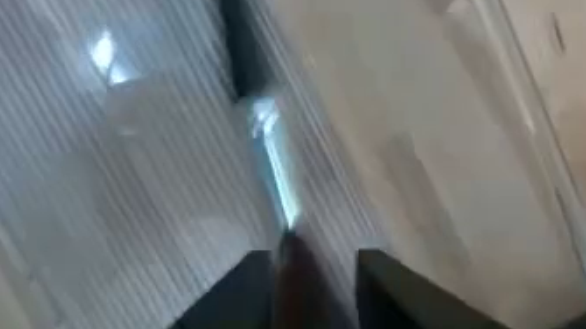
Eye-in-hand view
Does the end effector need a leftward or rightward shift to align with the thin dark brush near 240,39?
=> left
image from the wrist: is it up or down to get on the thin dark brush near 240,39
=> up
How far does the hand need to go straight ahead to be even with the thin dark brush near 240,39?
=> 0.098 meters
